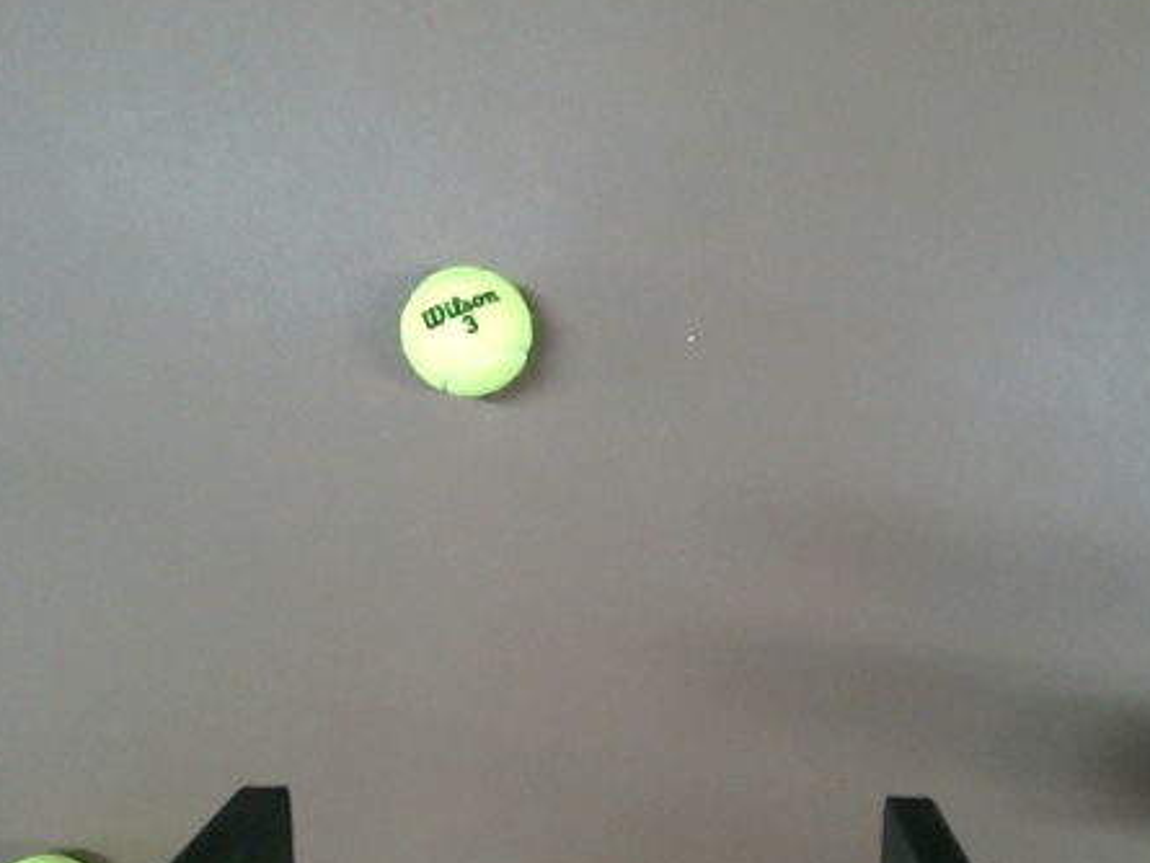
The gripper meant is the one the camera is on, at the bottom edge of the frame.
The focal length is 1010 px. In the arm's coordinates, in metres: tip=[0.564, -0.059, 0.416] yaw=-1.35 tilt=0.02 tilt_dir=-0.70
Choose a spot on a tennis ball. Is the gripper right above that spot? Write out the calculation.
Tennis ball: pixel (469, 326)
Spot straight below the gripper: (622, 526)
Offset right in the image ≈ -0.075 m
Offset up in the image ≈ 0.113 m
Image right, in the arm's axes = (cos(yaw), sin(yaw)) = (cos(-1.35), sin(-1.35)) = (0.219, -0.976)
Image up, in the arm's axes = (-sin(yaw), cos(yaw)) = (0.976, 0.219)
Move = offset right × image right + offset up × image up = -0.075 × (0.219, -0.976) + 0.113 × (0.976, 0.219) = (0.094, 0.098) m
Goal = tip + move = (0.564, -0.059) + (0.094, 0.098) = (0.658, 0.039) m
Distance to move = √(0.094² + 0.098²) = 0.136 m
Lined up (within 0.02 m)? 0.136 ≥ 0.02, so no
